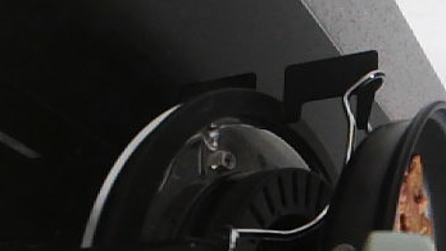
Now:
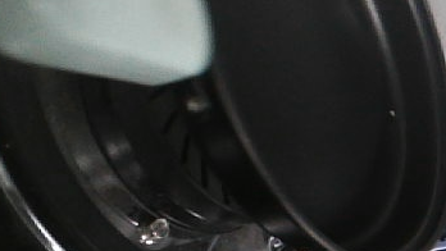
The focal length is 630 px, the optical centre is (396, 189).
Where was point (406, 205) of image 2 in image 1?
out of view
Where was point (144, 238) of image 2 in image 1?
out of view
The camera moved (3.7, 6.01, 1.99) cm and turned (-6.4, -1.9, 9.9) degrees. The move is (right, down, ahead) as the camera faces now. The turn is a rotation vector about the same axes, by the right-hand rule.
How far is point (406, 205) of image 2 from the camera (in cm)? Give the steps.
In image 1: out of view, so can't triangulate
Depth: about 27.3 cm
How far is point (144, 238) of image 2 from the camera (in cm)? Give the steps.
In image 1: out of view, so can't triangulate
Depth: about 21.9 cm
